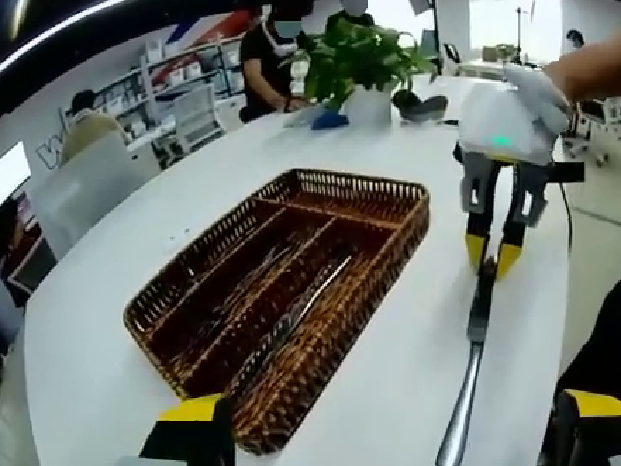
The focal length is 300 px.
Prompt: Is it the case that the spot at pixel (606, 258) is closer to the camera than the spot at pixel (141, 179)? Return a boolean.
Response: true

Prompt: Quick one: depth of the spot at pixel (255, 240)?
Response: 14.8 inches

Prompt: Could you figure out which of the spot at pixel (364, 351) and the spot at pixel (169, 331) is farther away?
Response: the spot at pixel (169, 331)

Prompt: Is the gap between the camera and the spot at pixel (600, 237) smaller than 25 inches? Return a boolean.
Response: false

